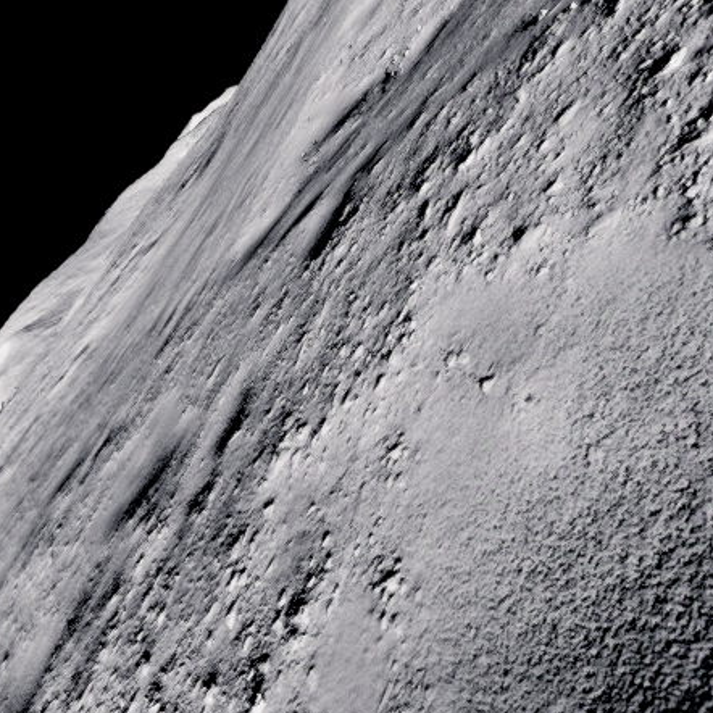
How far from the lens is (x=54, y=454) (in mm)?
10242

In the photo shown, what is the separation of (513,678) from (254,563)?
4.17 ft

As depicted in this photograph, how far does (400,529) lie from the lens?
147 cm

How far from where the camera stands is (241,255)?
18.9 feet

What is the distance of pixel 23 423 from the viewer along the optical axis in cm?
1900

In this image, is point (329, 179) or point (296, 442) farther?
point (329, 179)

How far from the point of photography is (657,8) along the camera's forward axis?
1.50m

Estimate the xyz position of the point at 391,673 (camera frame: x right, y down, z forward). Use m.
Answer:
(0.09, 0.74, 1.28)

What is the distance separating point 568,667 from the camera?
942 mm

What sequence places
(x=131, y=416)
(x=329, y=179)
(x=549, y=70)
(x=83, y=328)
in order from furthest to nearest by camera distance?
1. (x=83, y=328)
2. (x=131, y=416)
3. (x=329, y=179)
4. (x=549, y=70)

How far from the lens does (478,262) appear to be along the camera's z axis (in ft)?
5.62

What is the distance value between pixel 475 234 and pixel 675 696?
139 centimetres

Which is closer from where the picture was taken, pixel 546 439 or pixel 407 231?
pixel 546 439

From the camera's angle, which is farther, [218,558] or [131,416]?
[131,416]

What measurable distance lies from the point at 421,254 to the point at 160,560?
2.17m

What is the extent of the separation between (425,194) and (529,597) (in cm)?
178

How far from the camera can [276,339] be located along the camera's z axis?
3.13 meters

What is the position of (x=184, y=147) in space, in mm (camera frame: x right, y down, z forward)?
(-12251, -15107, 36956)

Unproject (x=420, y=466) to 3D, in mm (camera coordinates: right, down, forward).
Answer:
(188, 312, 1510)

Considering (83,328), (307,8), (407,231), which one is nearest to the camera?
(407,231)

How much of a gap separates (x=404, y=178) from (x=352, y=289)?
2.26 ft

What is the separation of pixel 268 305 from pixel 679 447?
9.95 ft

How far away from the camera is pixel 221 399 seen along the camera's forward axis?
3484mm
